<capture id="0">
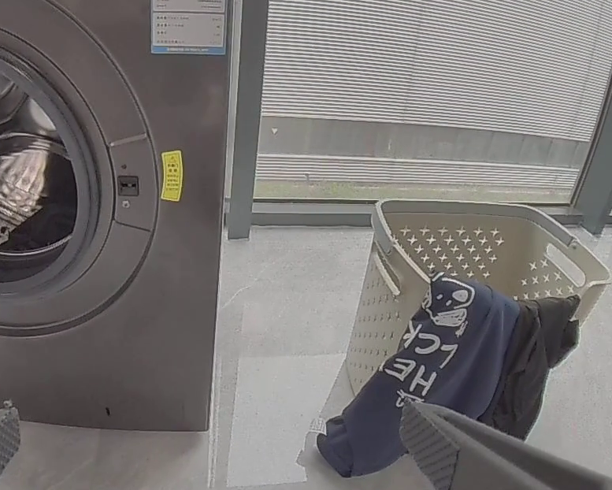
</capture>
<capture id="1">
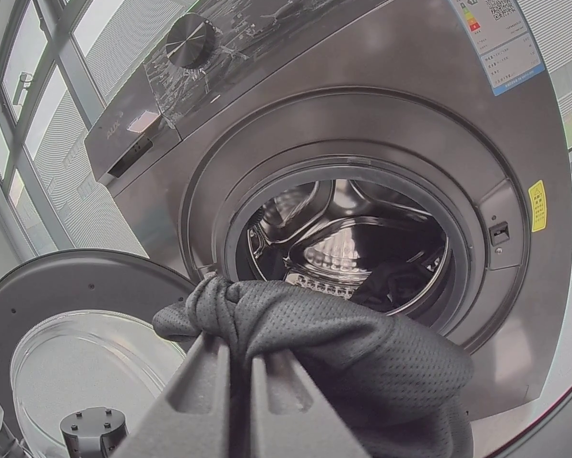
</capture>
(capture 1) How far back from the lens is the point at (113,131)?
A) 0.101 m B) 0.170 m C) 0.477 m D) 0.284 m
D) 0.284 m
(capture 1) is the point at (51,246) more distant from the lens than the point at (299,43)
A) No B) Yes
B) Yes
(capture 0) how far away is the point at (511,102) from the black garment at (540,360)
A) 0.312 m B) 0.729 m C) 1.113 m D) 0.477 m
C) 1.113 m
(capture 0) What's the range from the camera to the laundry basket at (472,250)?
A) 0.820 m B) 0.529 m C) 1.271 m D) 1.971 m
A) 0.820 m
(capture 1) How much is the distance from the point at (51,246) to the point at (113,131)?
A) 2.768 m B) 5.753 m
A) 2.768 m
